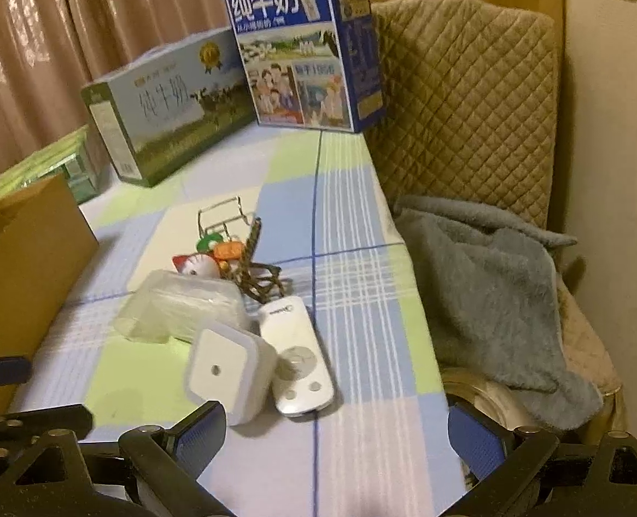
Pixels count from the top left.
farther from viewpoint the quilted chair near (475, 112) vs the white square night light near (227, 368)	the quilted chair
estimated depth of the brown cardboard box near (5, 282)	13.9 inches
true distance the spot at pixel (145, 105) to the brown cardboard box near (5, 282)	14.1 inches
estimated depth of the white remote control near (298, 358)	11.6 inches
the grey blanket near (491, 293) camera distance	25.5 inches
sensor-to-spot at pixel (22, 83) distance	52.7 inches
